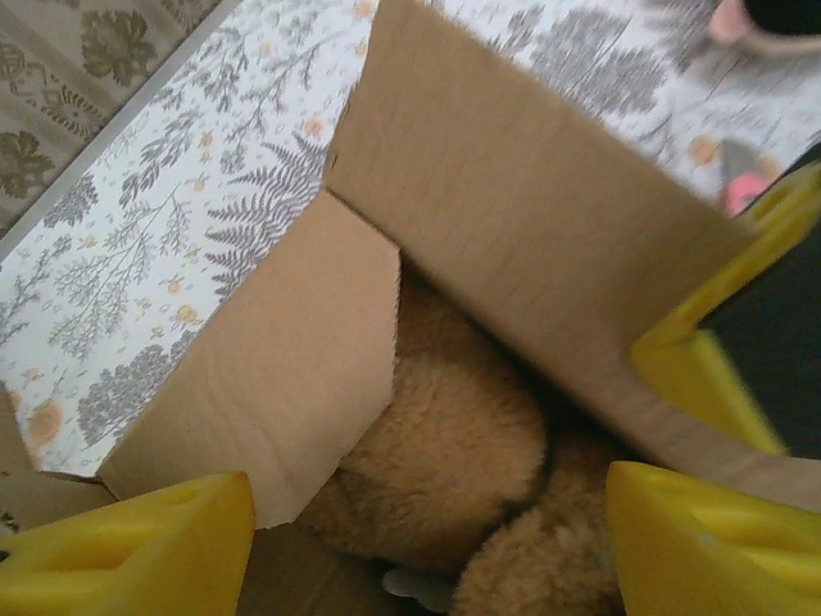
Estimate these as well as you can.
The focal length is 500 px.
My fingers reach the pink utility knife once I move 22.6 cm to the right, 0.3 cm up and 28.2 cm forward.
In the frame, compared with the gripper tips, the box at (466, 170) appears higher.
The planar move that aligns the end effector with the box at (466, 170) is 1.3 cm to the right and 4.5 cm up.
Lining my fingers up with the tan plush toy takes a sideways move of 2.3 cm to the right.
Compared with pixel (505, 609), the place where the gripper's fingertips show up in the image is higher.
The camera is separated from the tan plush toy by 21.1 cm.
